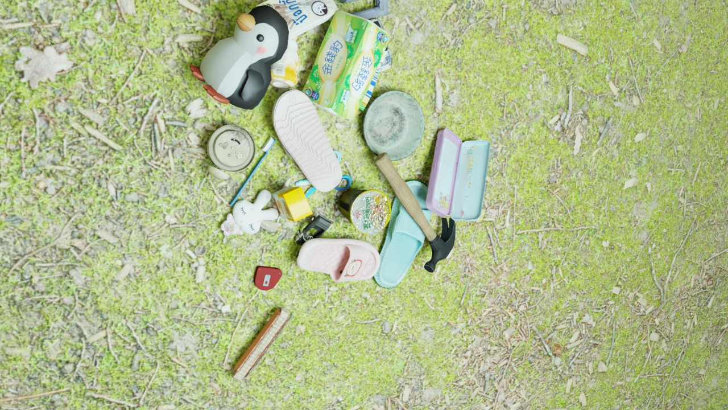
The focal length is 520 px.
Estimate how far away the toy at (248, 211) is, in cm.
109.5
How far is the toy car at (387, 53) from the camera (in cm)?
113.8
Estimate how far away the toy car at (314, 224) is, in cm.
115.0
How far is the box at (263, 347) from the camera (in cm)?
116.0
